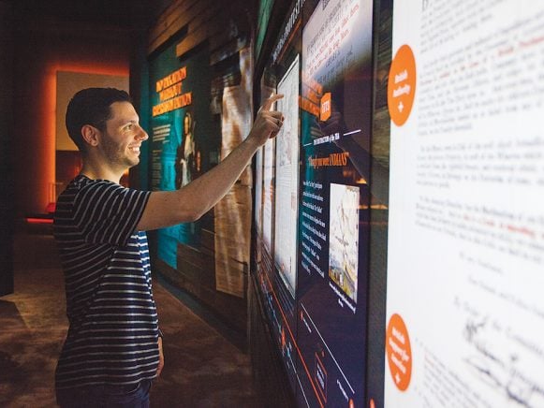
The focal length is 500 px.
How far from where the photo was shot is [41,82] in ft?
36.2

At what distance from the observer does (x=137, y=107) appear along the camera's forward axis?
7.38 meters

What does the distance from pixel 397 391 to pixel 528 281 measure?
0.40 meters

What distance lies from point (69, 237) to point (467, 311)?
1402mm

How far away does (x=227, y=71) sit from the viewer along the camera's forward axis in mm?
4541

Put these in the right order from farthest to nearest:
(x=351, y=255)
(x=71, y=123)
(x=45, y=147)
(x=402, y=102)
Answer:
(x=45, y=147)
(x=71, y=123)
(x=351, y=255)
(x=402, y=102)

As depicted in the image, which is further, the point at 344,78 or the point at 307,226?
the point at 307,226

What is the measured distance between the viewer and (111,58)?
10.8m

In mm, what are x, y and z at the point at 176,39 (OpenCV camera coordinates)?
(-1197, -2061, 6233)

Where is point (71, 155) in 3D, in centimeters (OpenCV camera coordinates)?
(-457, -110, 1135)

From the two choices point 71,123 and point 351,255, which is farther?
point 71,123

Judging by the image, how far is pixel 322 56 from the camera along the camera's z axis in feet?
4.32

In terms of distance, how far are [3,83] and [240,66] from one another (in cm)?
350

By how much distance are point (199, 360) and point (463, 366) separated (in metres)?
3.74

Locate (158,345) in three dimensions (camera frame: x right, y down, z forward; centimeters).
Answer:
(-40, 50, 175)

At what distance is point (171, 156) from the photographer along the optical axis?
20.5ft

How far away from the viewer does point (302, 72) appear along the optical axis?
5.41 feet

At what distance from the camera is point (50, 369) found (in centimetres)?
381

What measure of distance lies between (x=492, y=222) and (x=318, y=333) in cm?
89

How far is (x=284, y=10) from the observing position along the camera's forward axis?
208cm

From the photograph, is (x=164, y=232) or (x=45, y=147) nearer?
(x=164, y=232)

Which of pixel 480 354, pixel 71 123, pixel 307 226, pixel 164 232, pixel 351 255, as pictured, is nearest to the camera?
pixel 480 354

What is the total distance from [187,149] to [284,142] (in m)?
3.82
